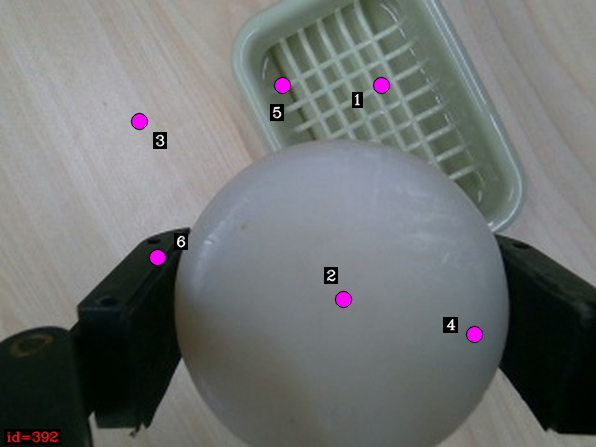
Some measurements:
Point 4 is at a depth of 2.9 inches.
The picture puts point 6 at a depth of 3.2 inches.
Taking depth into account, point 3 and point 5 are 3.0 inches apart.
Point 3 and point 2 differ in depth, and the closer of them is point 2.
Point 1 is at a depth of 6.9 inches.
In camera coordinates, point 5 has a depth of 6.9 inches.
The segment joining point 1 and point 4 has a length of 5.1 inches.
